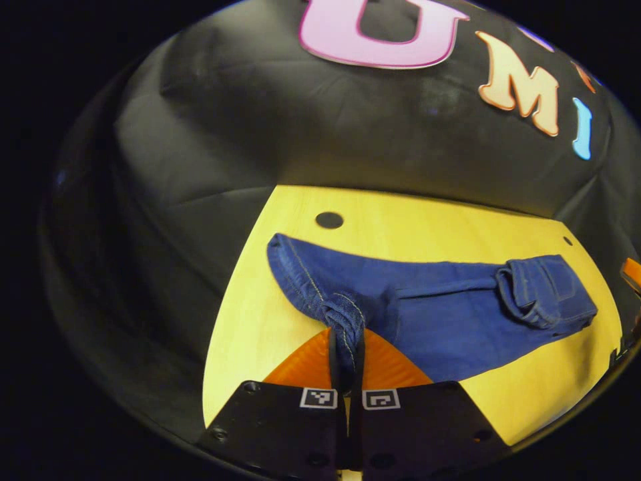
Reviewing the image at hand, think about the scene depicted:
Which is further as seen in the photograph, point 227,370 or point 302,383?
point 227,370

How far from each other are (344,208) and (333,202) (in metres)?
0.03

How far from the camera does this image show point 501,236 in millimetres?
387

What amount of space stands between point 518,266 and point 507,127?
371 mm

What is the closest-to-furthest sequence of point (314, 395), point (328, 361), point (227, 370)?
1. point (314, 395)
2. point (328, 361)
3. point (227, 370)

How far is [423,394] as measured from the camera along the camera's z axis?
2.19 inches

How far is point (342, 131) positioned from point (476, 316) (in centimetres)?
43.1

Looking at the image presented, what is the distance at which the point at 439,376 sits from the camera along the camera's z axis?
0.17 metres

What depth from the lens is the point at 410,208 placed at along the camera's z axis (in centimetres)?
45.1

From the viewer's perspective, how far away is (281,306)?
276mm

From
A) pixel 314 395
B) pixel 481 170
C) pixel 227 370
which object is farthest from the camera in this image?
pixel 481 170

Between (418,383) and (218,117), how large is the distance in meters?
0.51

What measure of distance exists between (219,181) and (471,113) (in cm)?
58.8

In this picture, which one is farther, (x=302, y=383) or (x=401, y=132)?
(x=401, y=132)

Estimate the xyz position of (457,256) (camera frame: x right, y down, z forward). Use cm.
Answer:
(25.6, 3.5, 34.3)

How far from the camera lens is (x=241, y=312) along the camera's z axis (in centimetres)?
26.8

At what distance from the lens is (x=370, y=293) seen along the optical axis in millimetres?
270

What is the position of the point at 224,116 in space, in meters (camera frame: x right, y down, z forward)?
(-0.203, -0.276, 0.327)

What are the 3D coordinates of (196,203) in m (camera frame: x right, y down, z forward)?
(-0.320, -0.106, 0.476)

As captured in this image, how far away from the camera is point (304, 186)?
0.50m

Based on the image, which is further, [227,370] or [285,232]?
[285,232]

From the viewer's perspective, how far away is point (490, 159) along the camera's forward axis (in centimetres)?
36.3

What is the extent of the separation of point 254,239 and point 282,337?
204 mm
